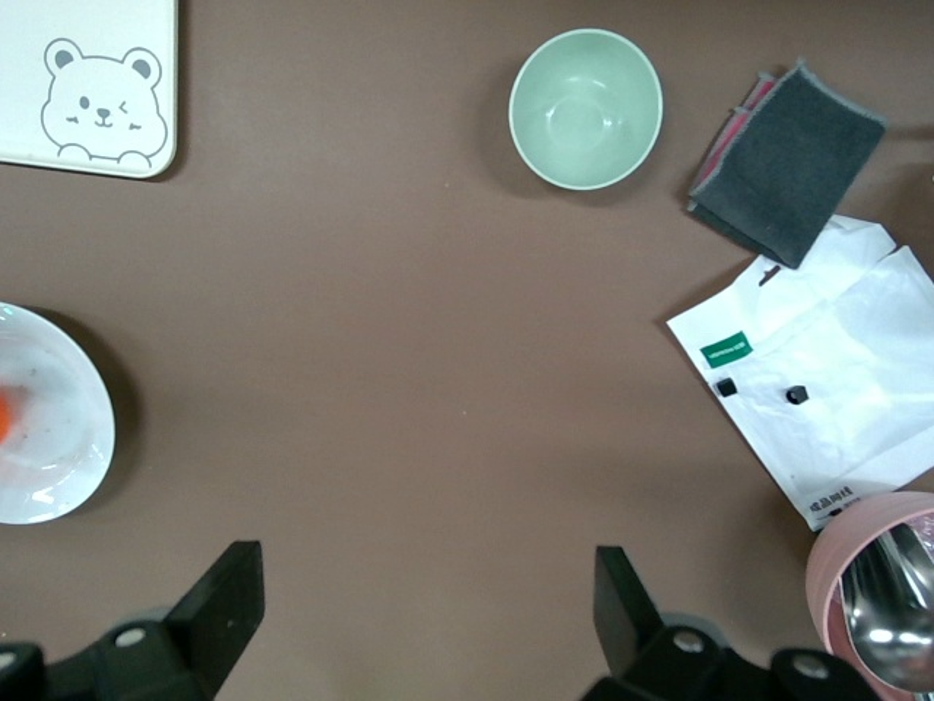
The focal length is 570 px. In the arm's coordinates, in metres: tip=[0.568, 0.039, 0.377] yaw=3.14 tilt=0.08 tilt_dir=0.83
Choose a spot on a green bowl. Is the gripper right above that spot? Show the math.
Green bowl: at (585, 101)
Going straight down, the gripper lands at: (476, 345)
Error right in the picture ~ 0.099 m
Error up in the picture ~ 0.215 m
Picture right, in the arm's axes = (cos(yaw), sin(yaw)) = (cos(3.14), sin(3.14)) = (-1.000, 0.002)
Picture up, in the arm's axes = (-sin(yaw), cos(yaw)) = (-0.002, -1.000)
Move = error right * picture right + error up * picture up = 0.099 * (-1.000, 0.002) + 0.215 * (-0.002, -1.000) = (-0.099, -0.215) m
Target = tip + move = (0.568, 0.039) + (-0.099, -0.215) = (0.469, -0.176) m
Length of the move = sqrt((-0.099)**2 + (-0.215)**2) = 0.237 m
Lined up (within 0.02 m)? 0.237 >= 0.02, so no
